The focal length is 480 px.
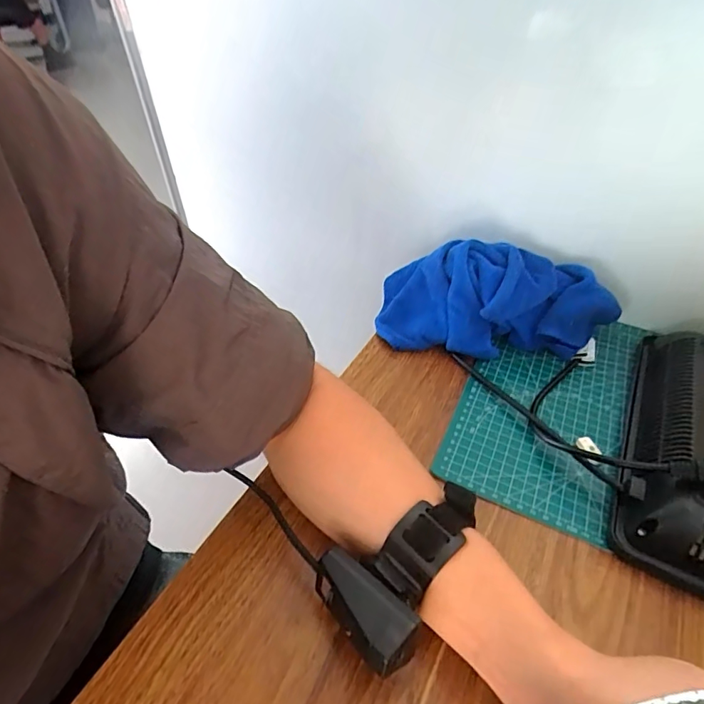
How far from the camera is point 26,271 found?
0.176m

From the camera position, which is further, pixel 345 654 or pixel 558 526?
pixel 558 526

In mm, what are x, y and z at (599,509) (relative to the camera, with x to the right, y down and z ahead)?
(195, 124, 377)

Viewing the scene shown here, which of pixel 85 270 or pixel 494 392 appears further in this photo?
pixel 494 392

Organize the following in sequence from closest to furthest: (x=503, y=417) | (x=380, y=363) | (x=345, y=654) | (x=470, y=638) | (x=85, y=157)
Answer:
1. (x=85, y=157)
2. (x=470, y=638)
3. (x=345, y=654)
4. (x=503, y=417)
5. (x=380, y=363)

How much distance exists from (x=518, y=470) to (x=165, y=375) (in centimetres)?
29.1

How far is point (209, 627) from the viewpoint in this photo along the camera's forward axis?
30.2 centimetres

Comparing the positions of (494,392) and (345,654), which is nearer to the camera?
(345,654)

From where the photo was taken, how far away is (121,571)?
415 mm

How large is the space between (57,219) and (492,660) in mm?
293

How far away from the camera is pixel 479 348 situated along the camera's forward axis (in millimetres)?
471

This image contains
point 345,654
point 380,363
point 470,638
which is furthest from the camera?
point 380,363

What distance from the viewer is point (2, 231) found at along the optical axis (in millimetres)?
167

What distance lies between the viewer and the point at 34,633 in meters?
0.312

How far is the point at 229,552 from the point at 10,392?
0.204 m

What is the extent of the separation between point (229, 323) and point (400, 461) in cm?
14.1

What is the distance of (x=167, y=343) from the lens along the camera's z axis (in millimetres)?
239

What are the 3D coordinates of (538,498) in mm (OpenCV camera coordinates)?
(148, 116, 379)

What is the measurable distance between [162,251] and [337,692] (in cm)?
26.7

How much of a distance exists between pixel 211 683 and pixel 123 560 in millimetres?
186

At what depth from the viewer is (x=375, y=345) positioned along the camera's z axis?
1.645 feet

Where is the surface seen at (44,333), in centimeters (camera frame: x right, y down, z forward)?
(-11.9, -0.7, 18.5)

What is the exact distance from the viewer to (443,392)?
45.4cm
